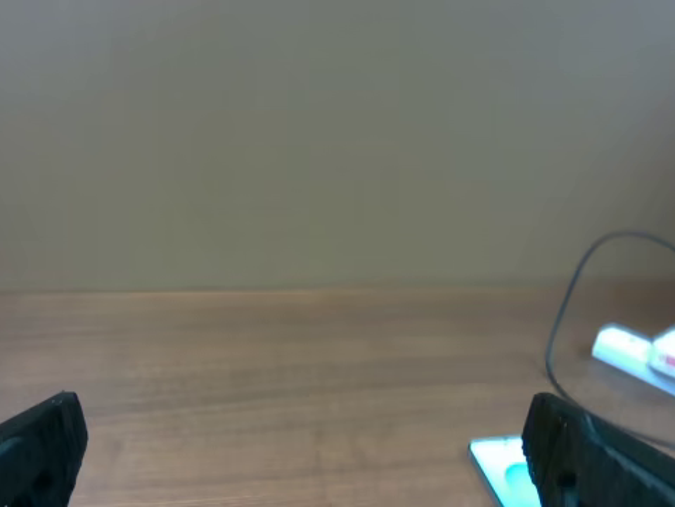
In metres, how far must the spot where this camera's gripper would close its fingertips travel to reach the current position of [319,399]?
0.37

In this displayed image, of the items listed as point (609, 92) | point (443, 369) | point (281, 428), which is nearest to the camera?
point (281, 428)

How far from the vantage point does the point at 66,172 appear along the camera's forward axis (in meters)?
0.56

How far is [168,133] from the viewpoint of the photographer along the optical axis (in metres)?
0.56

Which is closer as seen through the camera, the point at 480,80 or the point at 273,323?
the point at 273,323

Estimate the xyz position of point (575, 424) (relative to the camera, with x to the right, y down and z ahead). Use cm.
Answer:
(4.1, 3.0, 8.1)

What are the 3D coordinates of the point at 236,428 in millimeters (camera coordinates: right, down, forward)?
(-90, 156, 402)

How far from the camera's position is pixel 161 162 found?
57.7 cm

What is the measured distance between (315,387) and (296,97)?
35.6cm

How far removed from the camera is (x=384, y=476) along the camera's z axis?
36.9 centimetres

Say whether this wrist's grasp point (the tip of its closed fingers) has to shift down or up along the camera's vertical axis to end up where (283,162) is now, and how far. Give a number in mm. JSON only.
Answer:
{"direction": "up", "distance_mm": 156}

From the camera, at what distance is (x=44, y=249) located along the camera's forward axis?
1.930 feet

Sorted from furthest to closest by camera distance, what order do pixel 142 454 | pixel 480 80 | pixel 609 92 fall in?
pixel 609 92 > pixel 480 80 > pixel 142 454

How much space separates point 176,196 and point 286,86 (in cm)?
20.3

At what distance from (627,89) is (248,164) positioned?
54.9 cm

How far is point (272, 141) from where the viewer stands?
1.955ft

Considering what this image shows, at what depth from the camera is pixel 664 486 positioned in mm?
63

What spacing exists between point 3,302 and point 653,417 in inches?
30.24

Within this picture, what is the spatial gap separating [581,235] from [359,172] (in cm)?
38.9

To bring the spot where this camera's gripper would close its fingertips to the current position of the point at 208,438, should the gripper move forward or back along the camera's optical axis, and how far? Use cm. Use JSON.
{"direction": "forward", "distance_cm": 29.3}

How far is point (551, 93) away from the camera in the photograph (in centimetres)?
64.9

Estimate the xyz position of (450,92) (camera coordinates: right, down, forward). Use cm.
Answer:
(15.0, -21.5, 61.9)

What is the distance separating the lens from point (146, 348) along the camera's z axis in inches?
19.89

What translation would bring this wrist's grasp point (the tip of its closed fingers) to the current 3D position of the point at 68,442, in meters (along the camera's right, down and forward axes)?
(-0.046, 0.003, -0.010)

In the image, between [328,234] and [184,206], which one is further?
[328,234]

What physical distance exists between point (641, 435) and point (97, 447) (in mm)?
492

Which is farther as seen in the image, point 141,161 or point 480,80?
point 480,80
